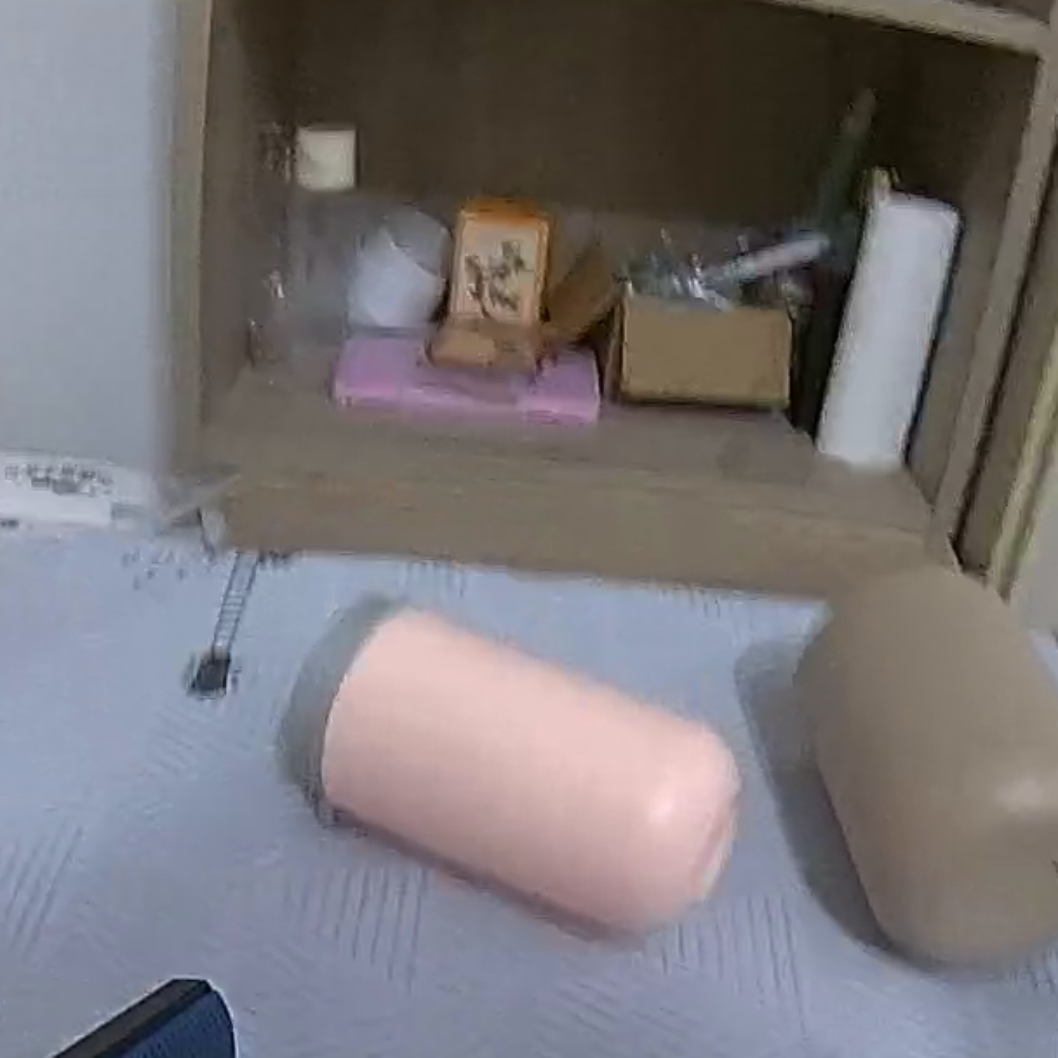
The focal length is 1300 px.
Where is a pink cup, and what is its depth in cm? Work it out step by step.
Pixel: (467, 750)
Endpoints: (301, 683), (726, 858)
Span in the image = sqrt((726 - 301)**2 + (858 - 683)**2) = 460 px
Physical span ~ 11.9 cm
Depth = focal length * physical span / span in the image = 1300 * 11.9 / 460 = 33.6 cm
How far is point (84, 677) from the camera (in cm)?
39.8
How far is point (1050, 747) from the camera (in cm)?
32.8
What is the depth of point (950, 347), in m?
0.780
